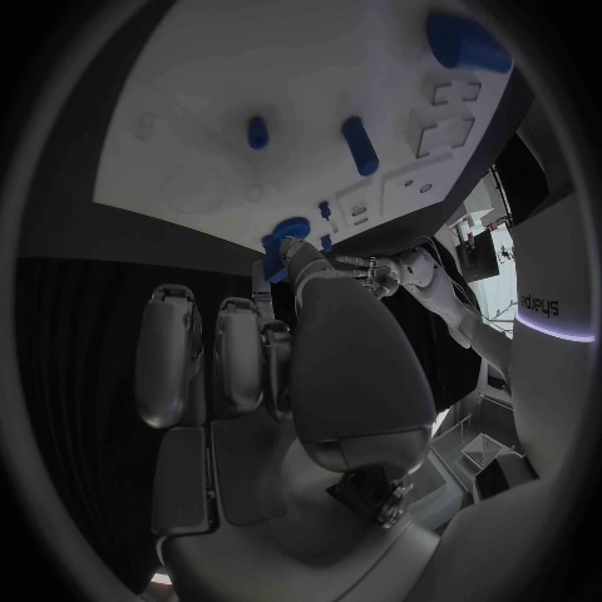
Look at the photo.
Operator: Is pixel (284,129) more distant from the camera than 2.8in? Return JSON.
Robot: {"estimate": true}
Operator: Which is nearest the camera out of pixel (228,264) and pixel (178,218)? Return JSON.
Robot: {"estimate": "pixel (178,218)"}
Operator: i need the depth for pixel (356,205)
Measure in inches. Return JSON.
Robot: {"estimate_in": 8.9}
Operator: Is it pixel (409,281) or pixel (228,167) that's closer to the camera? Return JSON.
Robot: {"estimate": "pixel (228,167)"}
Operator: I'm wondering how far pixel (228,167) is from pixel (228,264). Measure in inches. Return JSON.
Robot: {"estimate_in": 8.4}
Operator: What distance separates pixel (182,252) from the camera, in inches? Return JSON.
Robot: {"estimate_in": 8.7}
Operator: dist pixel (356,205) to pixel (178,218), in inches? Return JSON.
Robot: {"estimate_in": 9.4}
